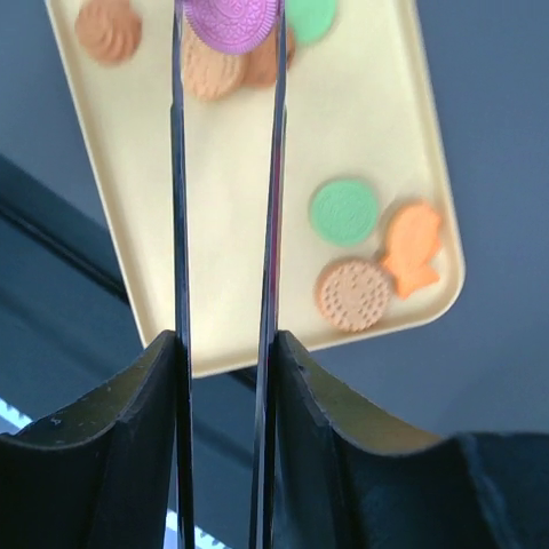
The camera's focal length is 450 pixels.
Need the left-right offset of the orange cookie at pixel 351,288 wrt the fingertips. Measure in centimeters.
right by 7.9 centimeters
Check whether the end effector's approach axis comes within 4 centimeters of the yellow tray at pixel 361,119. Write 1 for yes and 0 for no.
0
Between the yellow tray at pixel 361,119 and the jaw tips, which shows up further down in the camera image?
the jaw tips
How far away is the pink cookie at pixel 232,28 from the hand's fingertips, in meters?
0.126 meters
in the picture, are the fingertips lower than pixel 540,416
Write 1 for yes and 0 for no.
0
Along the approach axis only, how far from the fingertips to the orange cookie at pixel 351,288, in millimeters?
105 millimeters
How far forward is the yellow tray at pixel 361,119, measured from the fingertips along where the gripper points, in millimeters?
187 millimeters
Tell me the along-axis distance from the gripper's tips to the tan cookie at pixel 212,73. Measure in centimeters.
19.4 centimeters
